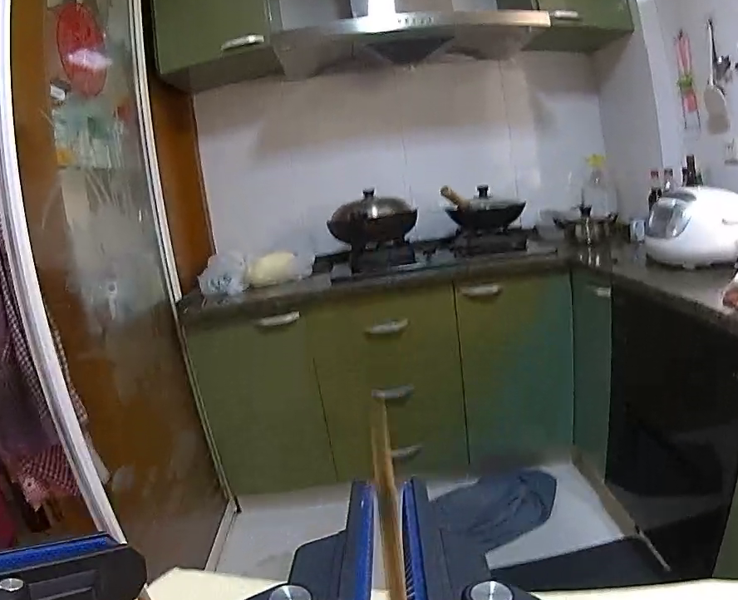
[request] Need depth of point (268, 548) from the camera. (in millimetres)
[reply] ~1526 mm
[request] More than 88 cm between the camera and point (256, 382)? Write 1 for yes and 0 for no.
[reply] 1
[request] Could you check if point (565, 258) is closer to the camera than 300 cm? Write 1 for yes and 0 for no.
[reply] 1
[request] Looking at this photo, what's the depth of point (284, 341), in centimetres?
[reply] ~160.4 cm
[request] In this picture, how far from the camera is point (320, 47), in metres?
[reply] ~1.610 m
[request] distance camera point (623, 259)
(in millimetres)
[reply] ~1399 mm
